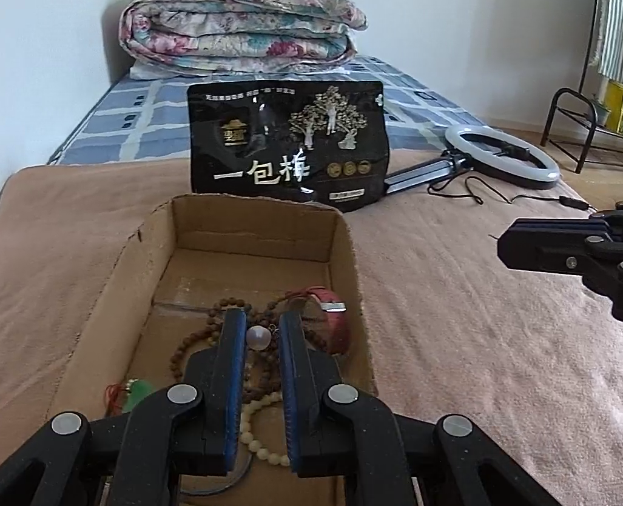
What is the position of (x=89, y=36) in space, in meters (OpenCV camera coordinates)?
(-0.526, -0.529, 0.678)

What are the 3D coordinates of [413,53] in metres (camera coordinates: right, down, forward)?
(0.511, -0.923, 1.542)

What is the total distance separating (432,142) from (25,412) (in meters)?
0.749

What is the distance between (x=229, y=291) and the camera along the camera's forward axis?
31.7cm

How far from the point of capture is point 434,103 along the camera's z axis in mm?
963

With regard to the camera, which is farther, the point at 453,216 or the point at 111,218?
the point at 453,216

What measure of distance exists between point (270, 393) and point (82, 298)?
18.9 centimetres

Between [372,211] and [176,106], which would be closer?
[372,211]

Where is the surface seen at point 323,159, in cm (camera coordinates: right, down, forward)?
(1.5, -10.5, 41.3)

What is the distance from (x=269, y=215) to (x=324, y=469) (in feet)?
0.930

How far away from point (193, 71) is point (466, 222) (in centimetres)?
86.1

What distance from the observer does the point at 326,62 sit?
1054mm

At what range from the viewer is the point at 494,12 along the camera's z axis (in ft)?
4.784

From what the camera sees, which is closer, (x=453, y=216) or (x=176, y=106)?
(x=453, y=216)

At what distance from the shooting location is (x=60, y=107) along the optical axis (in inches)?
22.43

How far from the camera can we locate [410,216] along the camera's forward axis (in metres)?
0.456

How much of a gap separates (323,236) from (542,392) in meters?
0.252

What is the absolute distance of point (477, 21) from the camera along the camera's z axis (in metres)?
1.481

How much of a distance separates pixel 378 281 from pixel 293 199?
13.2 cm

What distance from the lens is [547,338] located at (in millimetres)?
313

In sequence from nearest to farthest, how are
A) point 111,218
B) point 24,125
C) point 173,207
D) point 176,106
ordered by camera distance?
point 173,207 < point 111,218 < point 24,125 < point 176,106

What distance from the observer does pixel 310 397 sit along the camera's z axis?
0.278 feet

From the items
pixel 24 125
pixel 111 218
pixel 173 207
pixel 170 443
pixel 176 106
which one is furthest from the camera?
pixel 176 106
